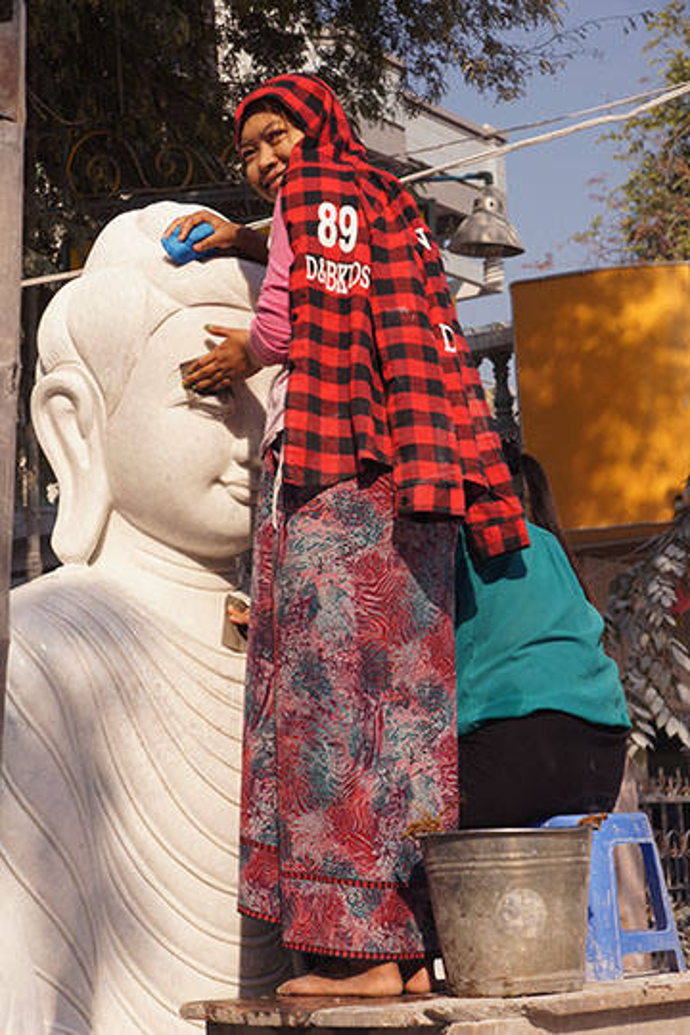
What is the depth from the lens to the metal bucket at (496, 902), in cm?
247.1
